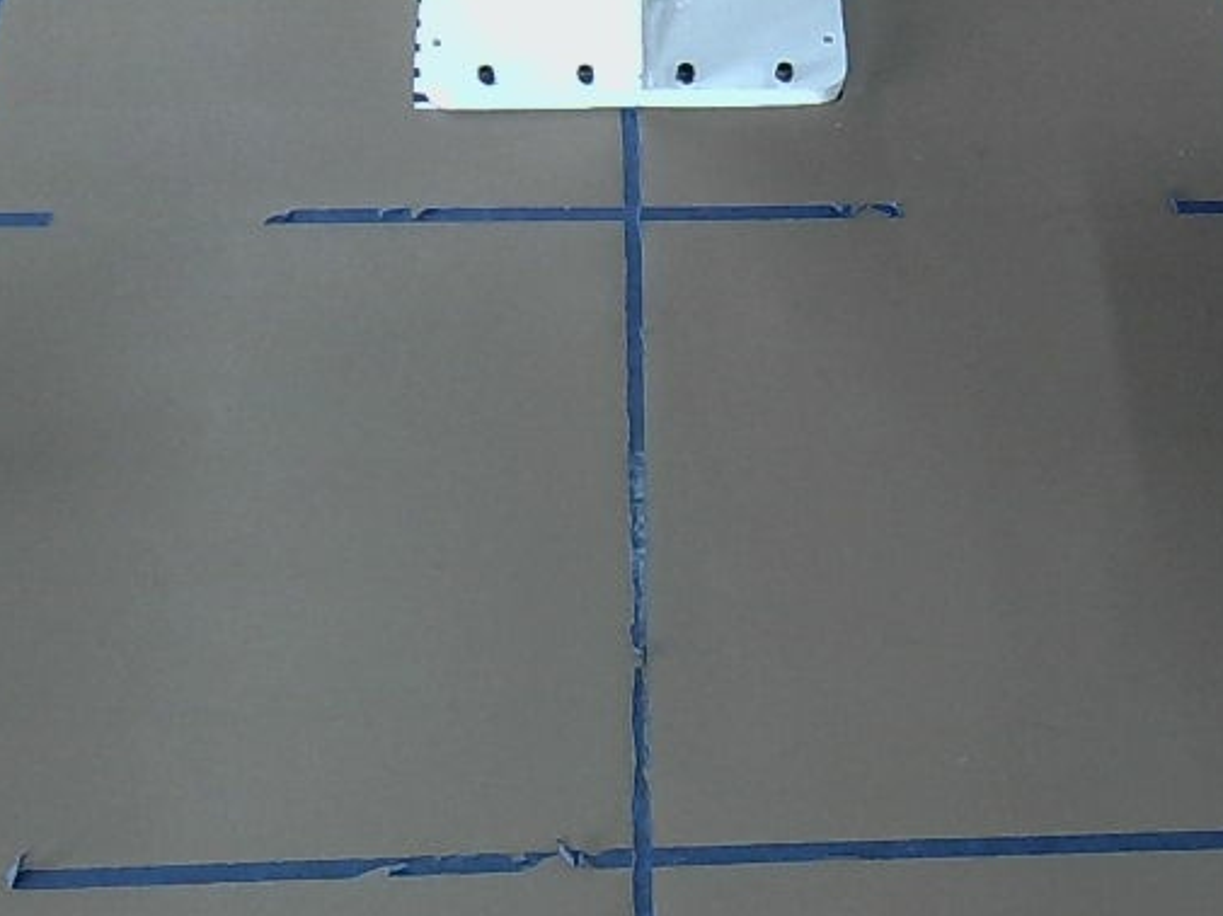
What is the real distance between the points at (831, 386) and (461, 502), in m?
0.219
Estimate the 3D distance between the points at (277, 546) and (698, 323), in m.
0.270
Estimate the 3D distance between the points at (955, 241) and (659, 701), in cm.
34.5
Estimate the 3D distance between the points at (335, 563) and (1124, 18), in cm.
61.4
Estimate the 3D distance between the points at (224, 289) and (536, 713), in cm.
32.3
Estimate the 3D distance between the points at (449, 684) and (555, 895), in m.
0.129
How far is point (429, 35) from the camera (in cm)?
102.7
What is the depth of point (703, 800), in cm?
84.8
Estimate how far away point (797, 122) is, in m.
1.028
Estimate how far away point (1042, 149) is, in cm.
103.0
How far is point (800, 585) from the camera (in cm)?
90.3
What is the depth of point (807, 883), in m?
0.835
